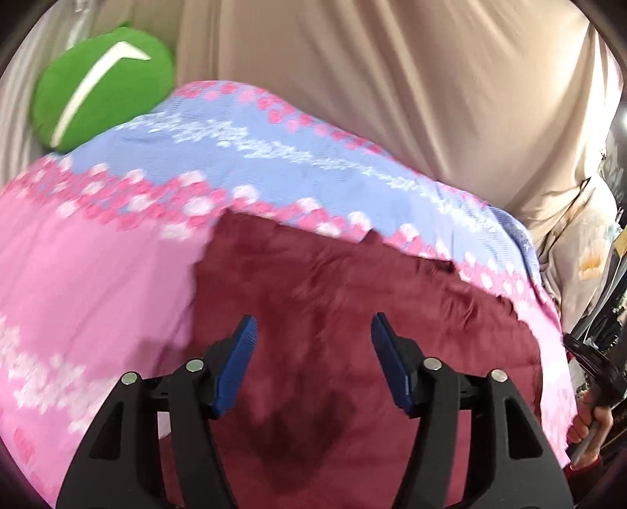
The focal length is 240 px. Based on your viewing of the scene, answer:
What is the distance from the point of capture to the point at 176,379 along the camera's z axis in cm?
6.4

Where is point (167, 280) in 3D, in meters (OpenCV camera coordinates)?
(-0.139, 0.023, 0.203)

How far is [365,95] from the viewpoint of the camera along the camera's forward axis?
43.4 centimetres

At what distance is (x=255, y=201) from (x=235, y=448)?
30.3 cm

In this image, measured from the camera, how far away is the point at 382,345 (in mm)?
96

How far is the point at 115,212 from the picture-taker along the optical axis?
0.228 m

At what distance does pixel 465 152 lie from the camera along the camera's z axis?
0.508 metres

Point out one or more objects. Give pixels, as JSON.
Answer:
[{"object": "green cushion", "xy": [102, 86]}, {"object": "maroon garment", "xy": [333, 313]}]

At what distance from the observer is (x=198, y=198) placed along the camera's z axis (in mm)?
293

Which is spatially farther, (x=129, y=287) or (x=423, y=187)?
(x=423, y=187)

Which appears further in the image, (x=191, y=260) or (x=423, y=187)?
(x=423, y=187)

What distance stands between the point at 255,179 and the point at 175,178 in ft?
0.419

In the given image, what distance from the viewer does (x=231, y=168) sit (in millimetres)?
358

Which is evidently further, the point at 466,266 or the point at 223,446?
the point at 466,266

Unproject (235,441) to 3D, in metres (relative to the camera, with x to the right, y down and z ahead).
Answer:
(-0.050, 0.120, 0.118)

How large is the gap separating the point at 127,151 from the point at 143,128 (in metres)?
0.059

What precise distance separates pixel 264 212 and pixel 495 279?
542 mm

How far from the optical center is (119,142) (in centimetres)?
29.0
